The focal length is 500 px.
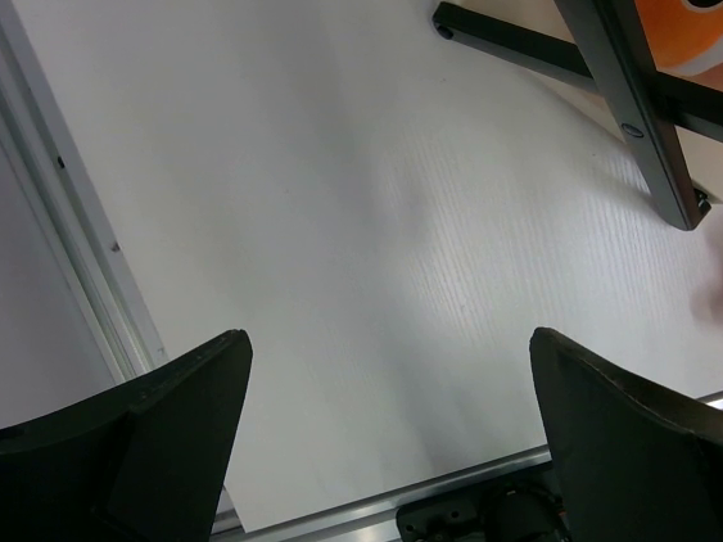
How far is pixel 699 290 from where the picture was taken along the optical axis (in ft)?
1.240

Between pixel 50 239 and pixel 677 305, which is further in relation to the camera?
pixel 50 239

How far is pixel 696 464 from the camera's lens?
0.213 ft

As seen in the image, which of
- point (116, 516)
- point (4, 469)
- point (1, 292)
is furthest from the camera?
point (1, 292)

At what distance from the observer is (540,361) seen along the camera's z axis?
0.450ft

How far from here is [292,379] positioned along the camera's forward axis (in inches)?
15.94

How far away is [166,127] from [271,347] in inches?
7.12

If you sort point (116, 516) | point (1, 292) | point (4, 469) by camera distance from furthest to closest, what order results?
1. point (1, 292)
2. point (116, 516)
3. point (4, 469)

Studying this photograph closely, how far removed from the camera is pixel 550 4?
32.9 centimetres

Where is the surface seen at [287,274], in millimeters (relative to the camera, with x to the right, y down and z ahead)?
(-57, 3, 388)

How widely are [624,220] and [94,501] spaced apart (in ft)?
1.267

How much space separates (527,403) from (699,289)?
0.162 m

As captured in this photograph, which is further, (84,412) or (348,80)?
(348,80)

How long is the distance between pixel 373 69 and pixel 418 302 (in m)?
0.173

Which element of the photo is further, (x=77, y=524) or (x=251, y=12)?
(x=251, y=12)

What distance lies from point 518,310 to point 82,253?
1.155ft

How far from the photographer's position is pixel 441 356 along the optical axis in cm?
39.6

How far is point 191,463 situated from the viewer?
0.108 m

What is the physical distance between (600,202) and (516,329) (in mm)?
115

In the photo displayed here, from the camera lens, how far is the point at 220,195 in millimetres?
378

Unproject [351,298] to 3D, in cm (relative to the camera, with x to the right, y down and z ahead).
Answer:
(-0.8, 2.1, 38.9)

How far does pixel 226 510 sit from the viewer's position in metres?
0.442

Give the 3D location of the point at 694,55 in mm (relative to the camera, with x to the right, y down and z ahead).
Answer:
(189, -122, 275)
